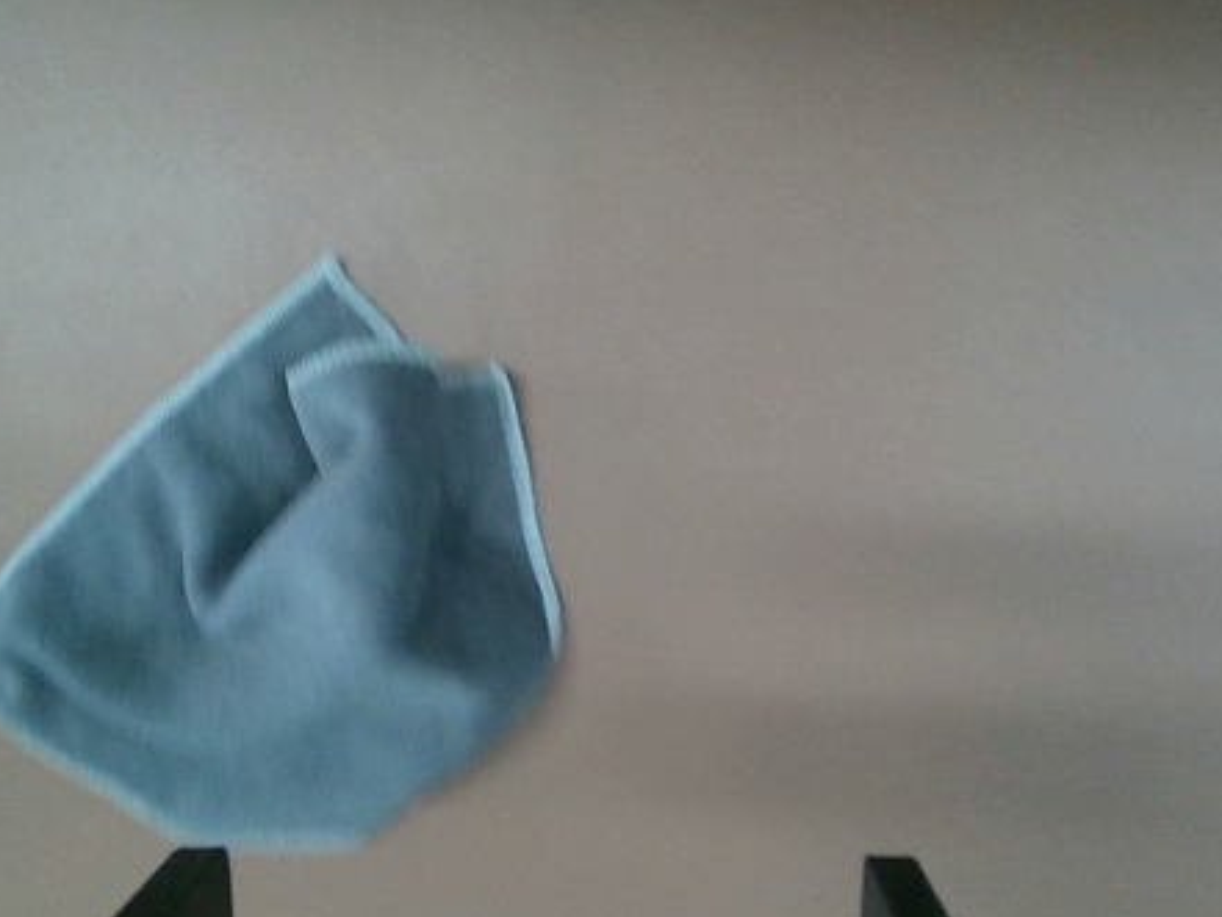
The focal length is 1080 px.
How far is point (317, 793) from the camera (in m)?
0.413
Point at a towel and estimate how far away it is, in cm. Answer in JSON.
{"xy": [284, 610], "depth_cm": 38.5}
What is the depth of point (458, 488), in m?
0.408
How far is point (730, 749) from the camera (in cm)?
41.9
